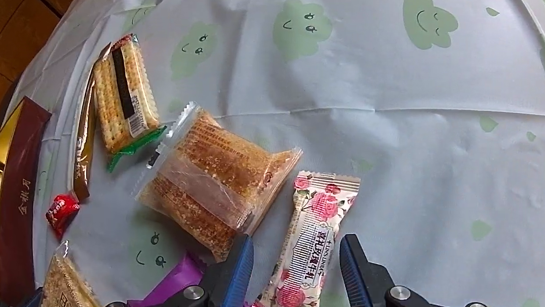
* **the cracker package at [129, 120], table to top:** 34 mm
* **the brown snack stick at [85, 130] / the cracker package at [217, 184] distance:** 163 mm
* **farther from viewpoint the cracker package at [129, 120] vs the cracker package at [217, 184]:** the cracker package at [129, 120]
